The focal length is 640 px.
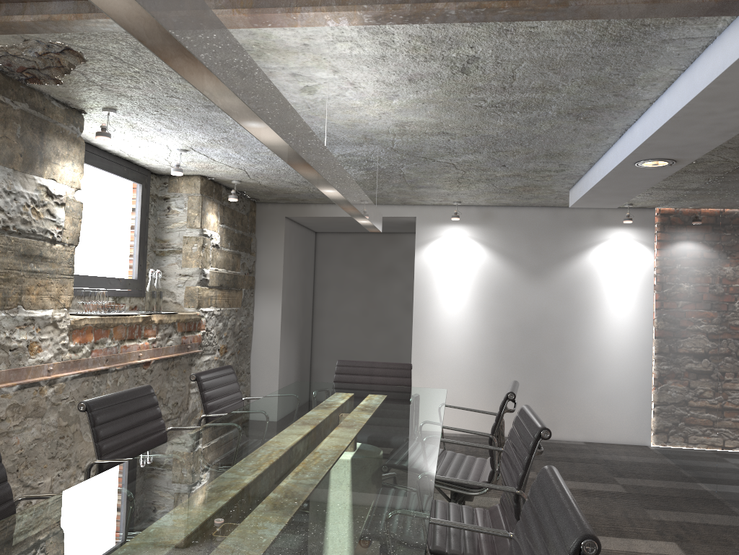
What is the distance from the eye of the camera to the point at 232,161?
4468mm

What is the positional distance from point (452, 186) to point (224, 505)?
3.93m

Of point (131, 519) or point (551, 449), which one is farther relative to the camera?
point (551, 449)

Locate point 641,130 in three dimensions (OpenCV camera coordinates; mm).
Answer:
(1314, -708, 3086)

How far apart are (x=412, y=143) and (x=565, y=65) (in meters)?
1.39

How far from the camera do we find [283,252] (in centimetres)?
630

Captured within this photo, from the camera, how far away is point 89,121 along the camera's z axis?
3.56 meters

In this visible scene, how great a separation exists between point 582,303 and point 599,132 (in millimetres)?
2766

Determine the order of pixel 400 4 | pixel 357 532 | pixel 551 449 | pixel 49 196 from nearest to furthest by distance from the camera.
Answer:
pixel 357 532
pixel 400 4
pixel 49 196
pixel 551 449

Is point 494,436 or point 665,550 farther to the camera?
point 665,550

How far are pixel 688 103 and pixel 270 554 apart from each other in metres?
2.24

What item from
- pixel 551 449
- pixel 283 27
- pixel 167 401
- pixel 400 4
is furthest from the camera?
pixel 551 449

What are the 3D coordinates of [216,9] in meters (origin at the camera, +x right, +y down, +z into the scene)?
(-0.48, -0.84, 2.00)

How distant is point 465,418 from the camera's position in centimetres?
599

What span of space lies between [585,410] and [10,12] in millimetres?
5321

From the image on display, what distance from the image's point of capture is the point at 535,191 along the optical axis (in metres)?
5.23

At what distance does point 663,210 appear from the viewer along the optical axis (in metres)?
5.59

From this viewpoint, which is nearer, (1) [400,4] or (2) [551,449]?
(1) [400,4]

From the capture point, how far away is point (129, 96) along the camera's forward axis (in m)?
3.08

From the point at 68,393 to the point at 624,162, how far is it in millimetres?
3208

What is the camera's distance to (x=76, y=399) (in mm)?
3383

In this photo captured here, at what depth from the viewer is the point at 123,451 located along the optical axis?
228 centimetres

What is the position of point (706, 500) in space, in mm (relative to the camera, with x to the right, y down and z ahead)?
(2178, 1440, 4140)
